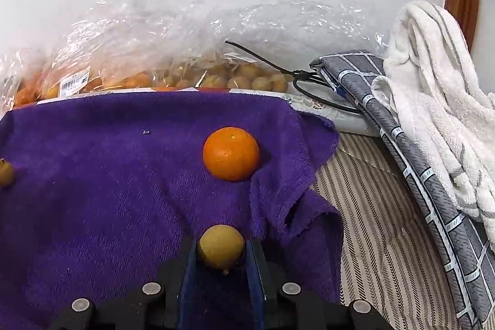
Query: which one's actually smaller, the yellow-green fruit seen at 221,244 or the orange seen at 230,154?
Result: the yellow-green fruit
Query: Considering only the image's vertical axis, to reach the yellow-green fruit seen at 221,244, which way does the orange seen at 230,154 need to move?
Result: down
